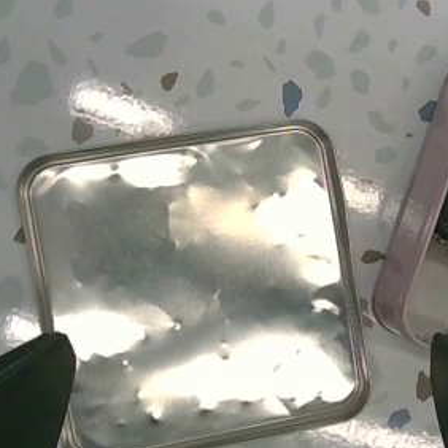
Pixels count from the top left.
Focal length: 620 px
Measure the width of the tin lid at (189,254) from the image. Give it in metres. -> The physical width of the tin lid at (189,254) comes out to 0.186 m.
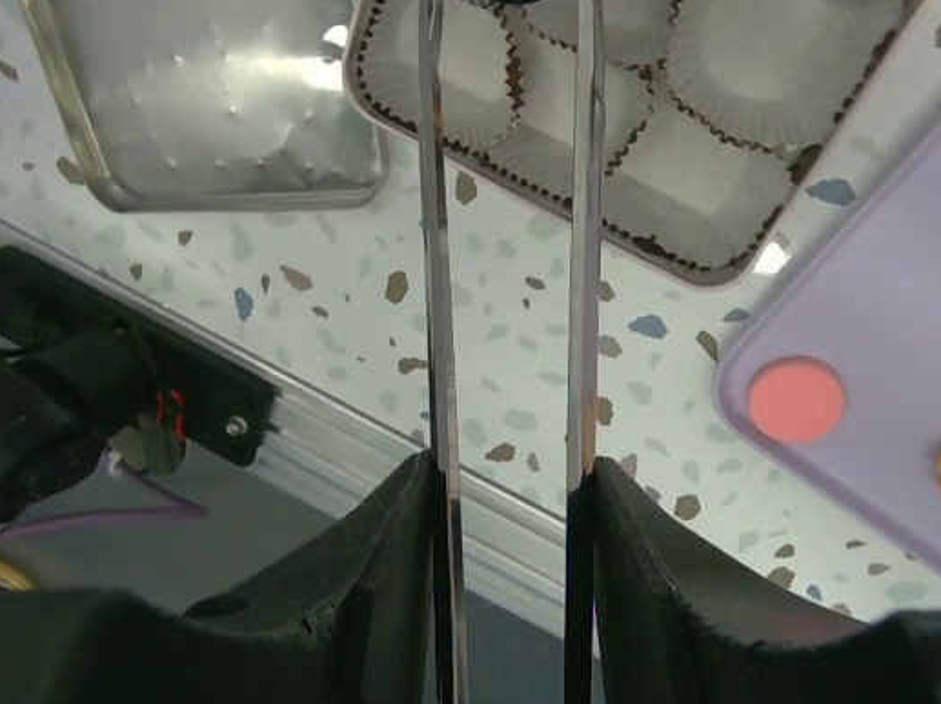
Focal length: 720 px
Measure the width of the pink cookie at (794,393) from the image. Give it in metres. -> The physical width of the pink cookie at (794,393) comes out to 0.045 m.
